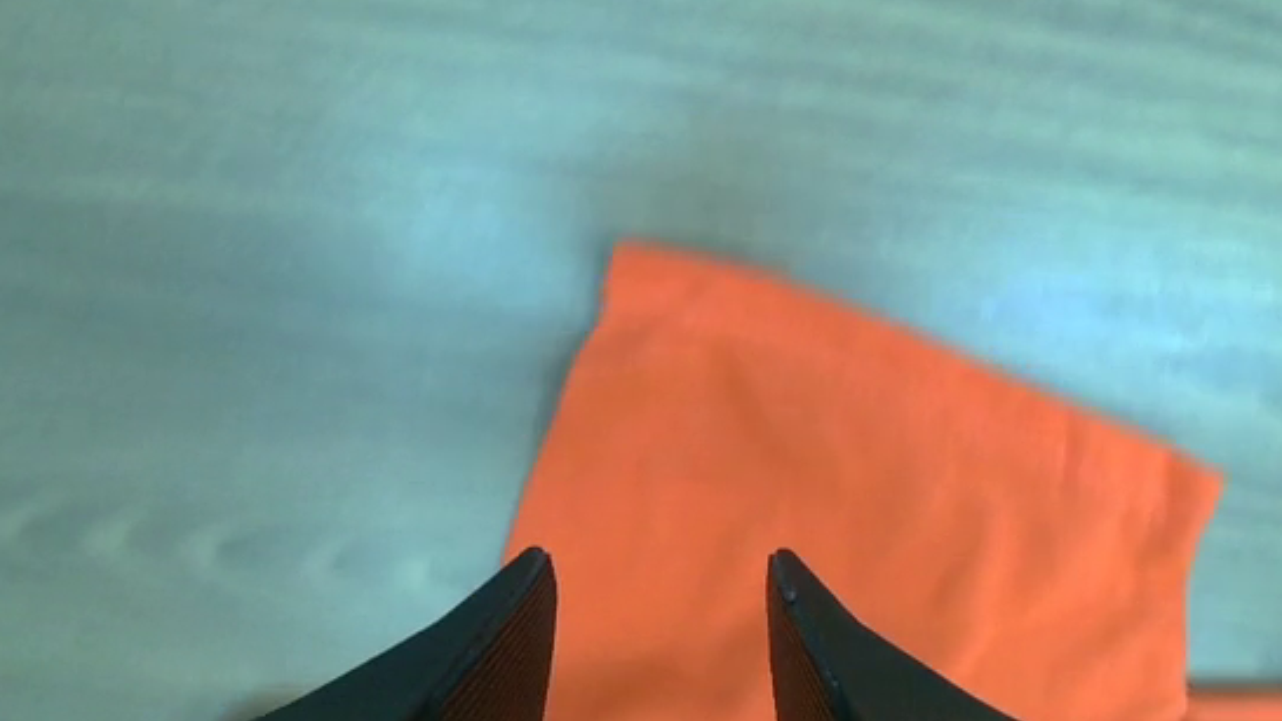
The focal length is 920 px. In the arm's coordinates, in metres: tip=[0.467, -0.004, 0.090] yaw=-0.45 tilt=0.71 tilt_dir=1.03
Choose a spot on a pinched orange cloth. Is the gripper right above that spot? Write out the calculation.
Pinched orange cloth: at (747, 419)
Spot straight below the gripper: (649, 472)
Offset right in the picture ≈ 0.024 m
Offset up in the picture ≈ 0.012 m
Picture right, in the arm's axes = (cos(yaw), sin(yaw)) = (cos(-0.45), sin(-0.45)) = (0.900, -0.435)
Picture up, in the arm's axes = (-sin(yaw), cos(yaw)) = (0.435, 0.900)
Move = offset right · picture right + offset up · picture up = 0.024 · (0.900, -0.435) + 0.012 · (0.435, 0.900) = (0.027, 0.000) m
New position = tip + move = (0.467, -0.004) + (0.027, 0.000) = (0.494, -0.004) m
Distance to move = √(0.027² + 0.000²) = 0.027 m
Lined up (within 0.02 m)? 0.027 ≥ 0.02, so no
